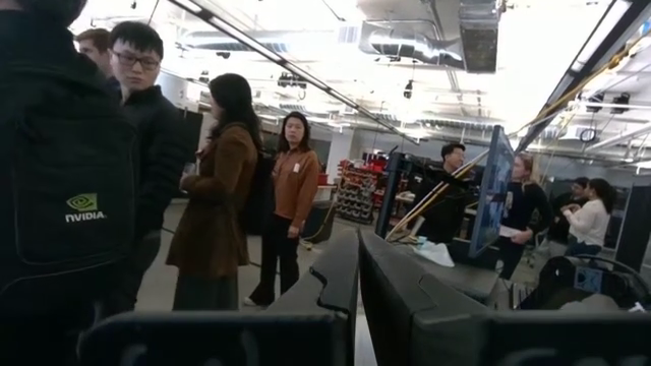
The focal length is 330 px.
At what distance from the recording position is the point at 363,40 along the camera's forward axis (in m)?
3.562

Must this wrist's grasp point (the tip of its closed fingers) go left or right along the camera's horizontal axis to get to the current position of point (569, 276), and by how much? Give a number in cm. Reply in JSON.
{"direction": "right", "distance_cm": 41.8}

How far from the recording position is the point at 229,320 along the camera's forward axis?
0.114 ft

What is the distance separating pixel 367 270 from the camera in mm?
87

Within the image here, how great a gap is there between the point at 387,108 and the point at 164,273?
11.833ft

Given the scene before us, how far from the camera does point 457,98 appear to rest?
4.681 meters

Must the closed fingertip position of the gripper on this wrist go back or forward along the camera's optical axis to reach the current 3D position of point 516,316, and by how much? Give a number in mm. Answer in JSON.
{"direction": "back", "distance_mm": 74}

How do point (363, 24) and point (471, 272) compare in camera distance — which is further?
point (363, 24)

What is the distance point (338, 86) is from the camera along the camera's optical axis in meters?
4.857

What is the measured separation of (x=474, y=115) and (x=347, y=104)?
182.7cm

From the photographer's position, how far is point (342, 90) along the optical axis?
15.952 ft

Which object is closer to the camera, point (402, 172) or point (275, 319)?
point (275, 319)

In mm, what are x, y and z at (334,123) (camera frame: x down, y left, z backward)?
(-951, -86, -5017)

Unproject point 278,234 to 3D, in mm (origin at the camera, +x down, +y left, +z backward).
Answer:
(314, 327, -2147)

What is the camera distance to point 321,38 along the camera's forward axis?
144.54 inches

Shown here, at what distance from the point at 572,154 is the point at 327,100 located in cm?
343.2

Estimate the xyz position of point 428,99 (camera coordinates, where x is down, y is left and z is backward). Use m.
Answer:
(-1.249, -1.440, -4.721)

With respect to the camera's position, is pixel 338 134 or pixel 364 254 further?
pixel 338 134

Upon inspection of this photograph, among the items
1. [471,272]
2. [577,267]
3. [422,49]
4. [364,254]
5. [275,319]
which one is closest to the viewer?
[275,319]

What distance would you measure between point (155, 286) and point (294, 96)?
342.2 cm

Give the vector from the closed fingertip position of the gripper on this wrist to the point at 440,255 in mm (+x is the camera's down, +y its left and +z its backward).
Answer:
(249, -422, -1153)

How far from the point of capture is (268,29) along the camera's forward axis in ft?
12.516

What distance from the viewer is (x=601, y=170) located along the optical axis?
169.01 inches

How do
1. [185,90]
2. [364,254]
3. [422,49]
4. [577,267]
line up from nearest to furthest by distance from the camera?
[364,254], [577,267], [422,49], [185,90]

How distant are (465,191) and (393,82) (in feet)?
12.326

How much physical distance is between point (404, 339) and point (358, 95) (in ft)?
16.416

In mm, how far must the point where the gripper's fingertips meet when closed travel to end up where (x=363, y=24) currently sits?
3879
